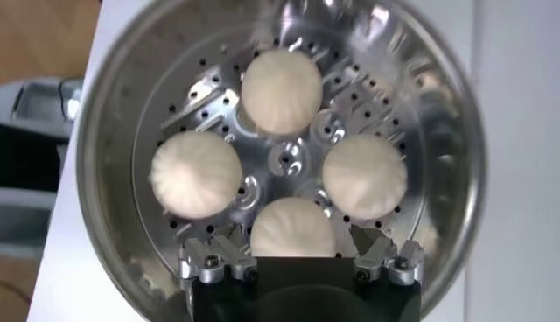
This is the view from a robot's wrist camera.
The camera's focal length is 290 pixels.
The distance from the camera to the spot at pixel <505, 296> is 15 in.
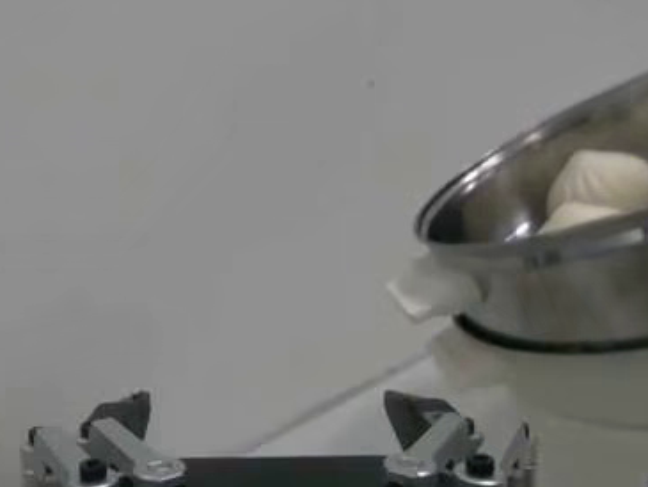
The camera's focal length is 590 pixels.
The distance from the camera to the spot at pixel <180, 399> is 28 in.
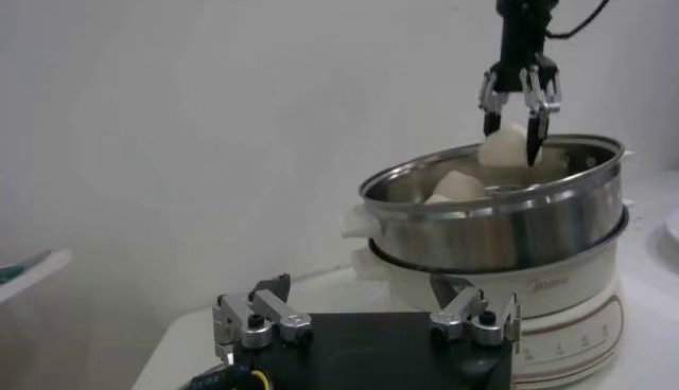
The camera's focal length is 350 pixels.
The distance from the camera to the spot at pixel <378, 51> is 27 in.
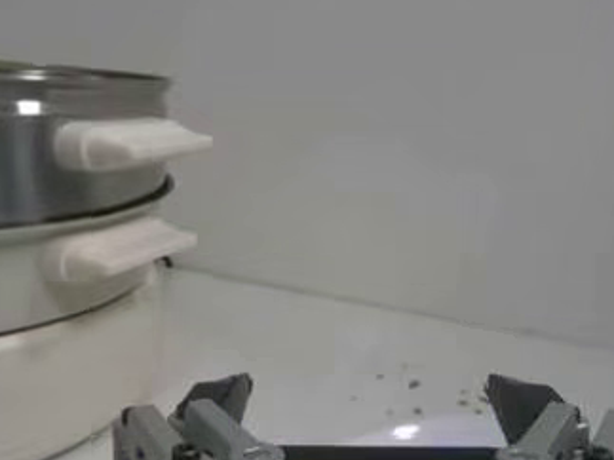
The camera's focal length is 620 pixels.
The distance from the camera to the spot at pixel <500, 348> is 22 in.
